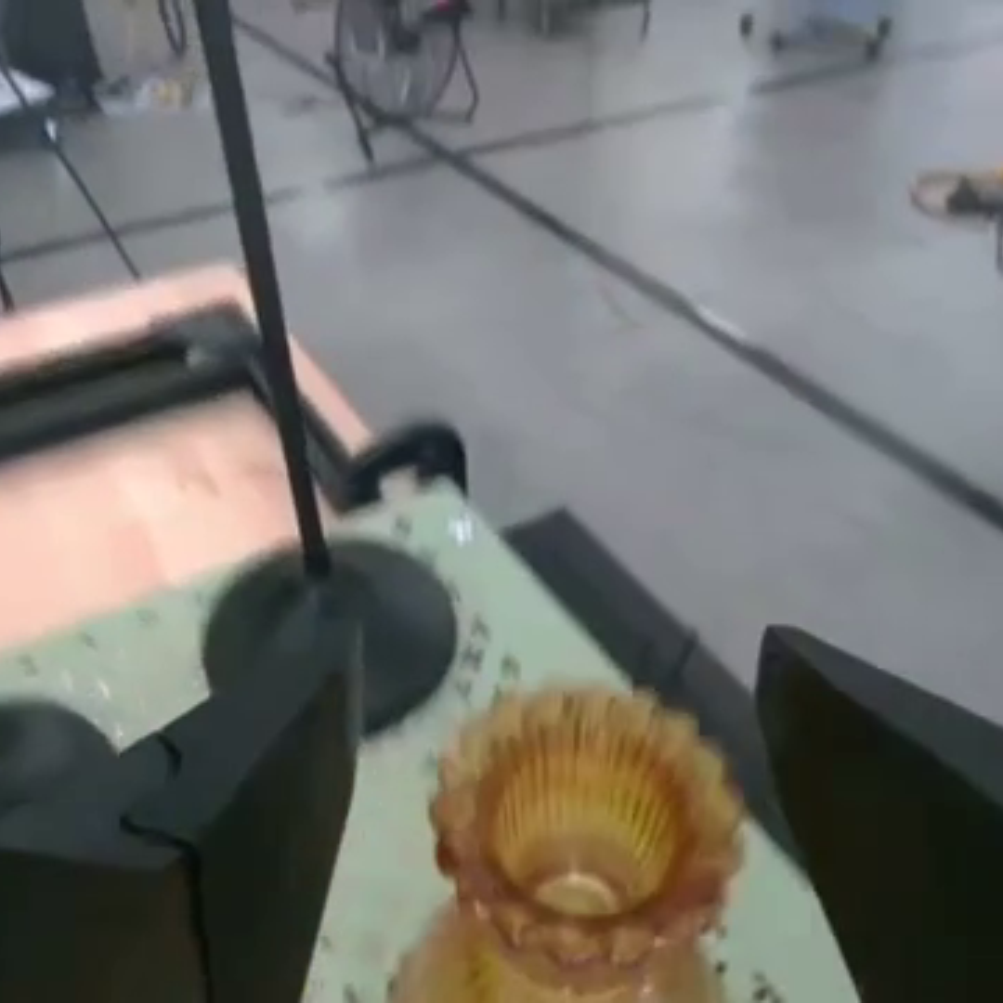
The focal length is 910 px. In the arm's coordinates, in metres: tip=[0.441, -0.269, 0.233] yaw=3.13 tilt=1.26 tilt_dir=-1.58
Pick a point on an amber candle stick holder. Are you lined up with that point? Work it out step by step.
Amber candle stick holder: pixel (580, 809)
Spot straight below the gripper: (558, 746)
Offset right in the picture ≈ 0.003 m
Offset up in the picture ≈ -0.007 m
Picture right, in the arm's axes = (cos(yaw), sin(yaw)) = (cos(3.13), sin(3.13)) = (-1.000, 0.012)
Picture up, in the arm's axes = (-sin(yaw), cos(yaw)) = (-0.012, -1.000)
Move = offset right * picture right + offset up * picture up = 0.003 * (-1.000, 0.012) + (-0.007) * (-0.012, -1.000) = (-0.003, 0.007) m
Target = tip + move = (0.441, -0.269) + (-0.003, 0.007) = (0.438, -0.262) m
Distance to move = sqrt((-0.003)^2 + 0.007^2) = 0.008 m
Lined up (within 0.02 m)? 0.008 < 0.02, so yes
